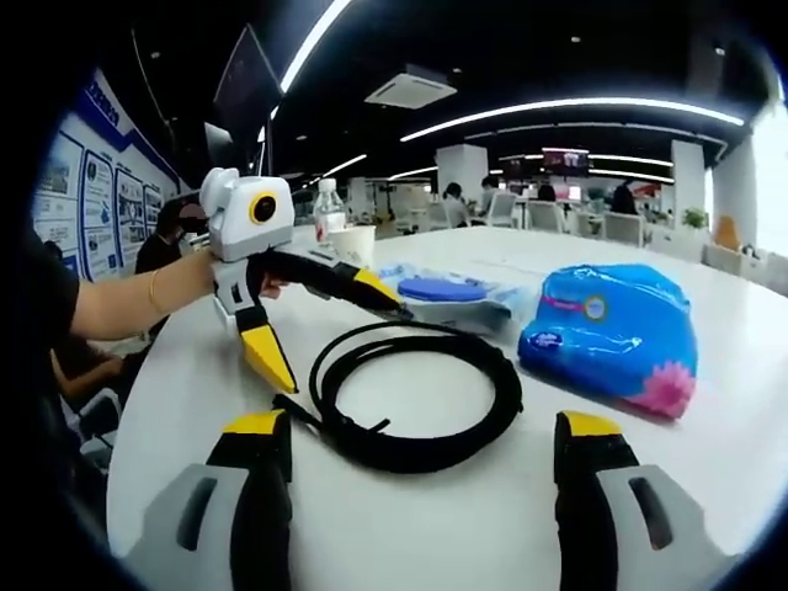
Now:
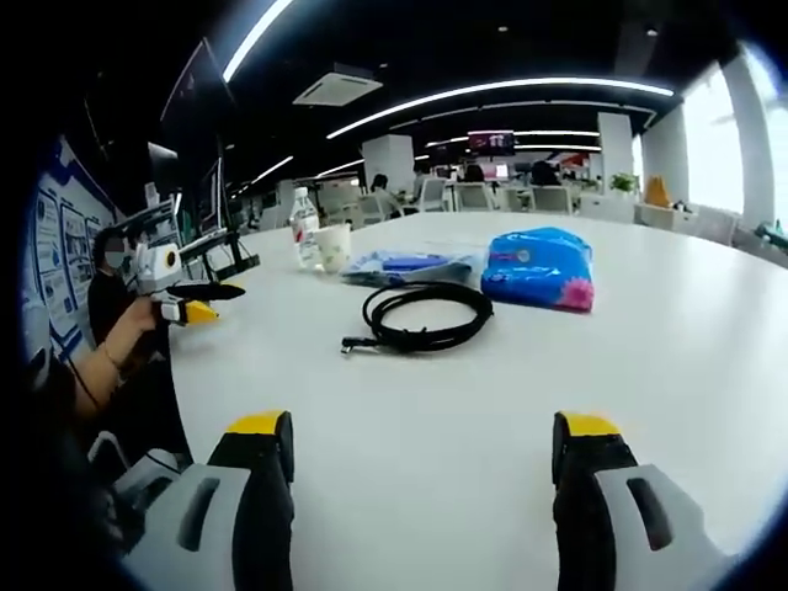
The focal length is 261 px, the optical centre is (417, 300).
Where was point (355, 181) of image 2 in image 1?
[427, 187]
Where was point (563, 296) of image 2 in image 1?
[644, 391]
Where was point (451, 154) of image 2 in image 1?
[525, 171]
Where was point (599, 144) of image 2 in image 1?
[671, 175]
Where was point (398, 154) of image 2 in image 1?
[472, 165]
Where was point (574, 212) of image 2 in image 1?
[644, 245]
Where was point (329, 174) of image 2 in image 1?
[402, 177]
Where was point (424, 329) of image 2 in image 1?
[382, 424]
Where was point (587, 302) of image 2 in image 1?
[678, 407]
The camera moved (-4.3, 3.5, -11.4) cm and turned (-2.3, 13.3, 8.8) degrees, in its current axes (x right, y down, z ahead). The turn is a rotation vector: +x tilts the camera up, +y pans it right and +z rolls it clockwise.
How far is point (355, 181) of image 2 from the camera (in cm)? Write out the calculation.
In image 1: (427, 187)
Lens distortion: too large to triangulate
Depth ≈ 502.6 cm
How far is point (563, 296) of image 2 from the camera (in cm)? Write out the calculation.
In image 1: (644, 391)
Lens distortion: too large to triangulate
Depth ≈ 25.0 cm
